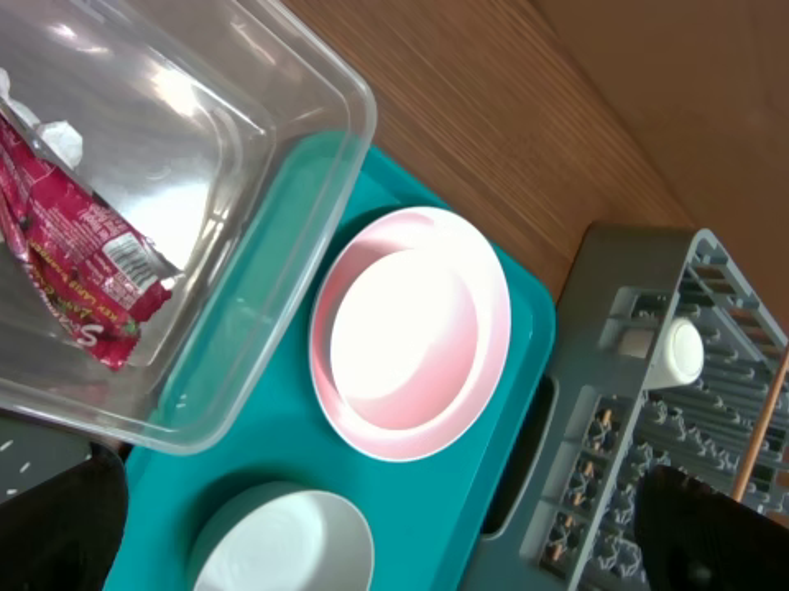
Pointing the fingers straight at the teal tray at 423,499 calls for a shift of 3.2 cm right and 26.9 cm down.
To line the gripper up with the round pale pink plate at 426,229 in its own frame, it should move 3.1 cm right and 5.5 cm down.
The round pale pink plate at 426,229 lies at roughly 39.0 cm from the camera.
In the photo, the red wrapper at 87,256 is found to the left of the gripper.
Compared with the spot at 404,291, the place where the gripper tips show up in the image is lower.
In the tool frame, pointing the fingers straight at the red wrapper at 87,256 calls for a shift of 14.4 cm left and 2.4 cm down.
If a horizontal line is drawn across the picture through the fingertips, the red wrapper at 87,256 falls above it.
